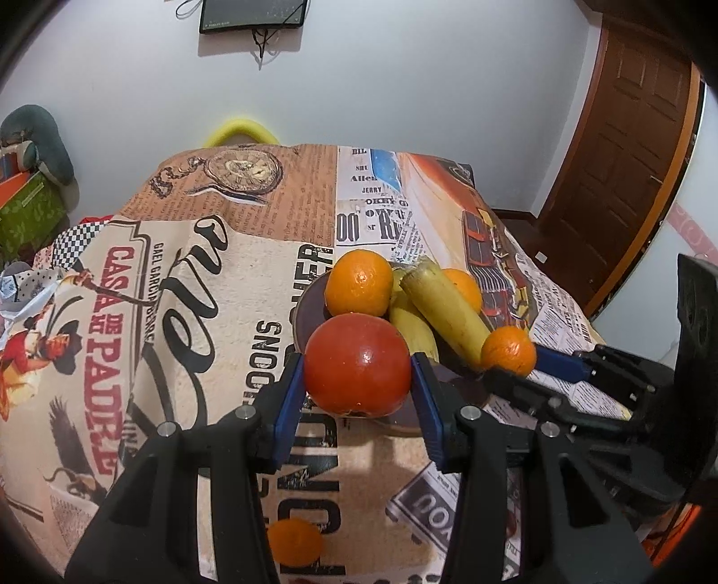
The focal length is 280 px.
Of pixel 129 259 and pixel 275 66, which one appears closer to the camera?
pixel 129 259

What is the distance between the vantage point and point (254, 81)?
0.811 meters

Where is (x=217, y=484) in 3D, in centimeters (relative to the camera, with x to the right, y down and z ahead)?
(-3.3, 4.6, 4.6)

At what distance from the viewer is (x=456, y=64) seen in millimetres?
949

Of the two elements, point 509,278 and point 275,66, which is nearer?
point 509,278

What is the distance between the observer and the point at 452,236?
367 millimetres

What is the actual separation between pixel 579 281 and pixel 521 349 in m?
2.000

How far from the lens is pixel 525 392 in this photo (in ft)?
0.387

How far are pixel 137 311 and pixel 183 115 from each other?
3.500ft

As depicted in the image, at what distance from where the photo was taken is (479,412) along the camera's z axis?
0.248 ft

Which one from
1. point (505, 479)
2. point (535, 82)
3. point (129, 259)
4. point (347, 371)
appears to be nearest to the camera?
point (505, 479)

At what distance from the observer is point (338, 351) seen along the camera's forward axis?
0.102 meters

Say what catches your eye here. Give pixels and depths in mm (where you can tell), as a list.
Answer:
- printed newspaper-style cloth [215,287]: 247 mm
- dark brown plate [310,306]: 242 mm
- loose orange [294,541]
- red tomato [357,365]: 99 mm

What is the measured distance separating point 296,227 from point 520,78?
167.5 centimetres

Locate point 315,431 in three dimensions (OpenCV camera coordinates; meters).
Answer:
(-0.031, 0.101, 0.176)

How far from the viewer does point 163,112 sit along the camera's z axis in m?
0.734

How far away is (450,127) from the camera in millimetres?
1220

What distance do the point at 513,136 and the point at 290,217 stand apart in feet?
5.511
